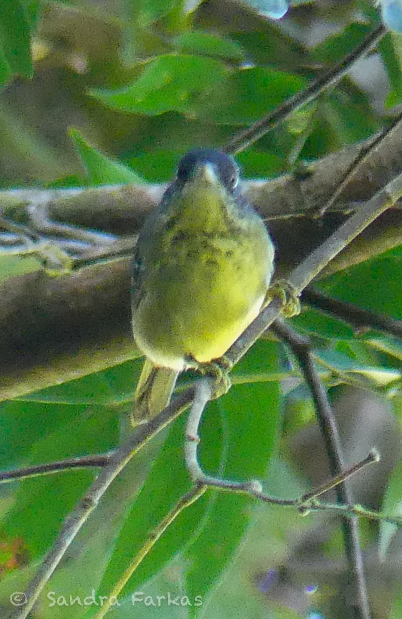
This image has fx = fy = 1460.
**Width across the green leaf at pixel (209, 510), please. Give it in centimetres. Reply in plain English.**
The span of the green leaf at pixel (209, 510) from edge to edge is 3.4 cm.

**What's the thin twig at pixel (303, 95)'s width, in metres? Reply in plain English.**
Measured across, the thin twig at pixel (303, 95) comes to 0.004 m.

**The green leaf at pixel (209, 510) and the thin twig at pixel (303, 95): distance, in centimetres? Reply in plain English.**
The actual distance between the green leaf at pixel (209, 510) and the thin twig at pixel (303, 95) is close to 13.4 cm.

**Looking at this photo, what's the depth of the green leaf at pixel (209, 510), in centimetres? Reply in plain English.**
The distance between the lens and the green leaf at pixel (209, 510) is 45.3 cm.

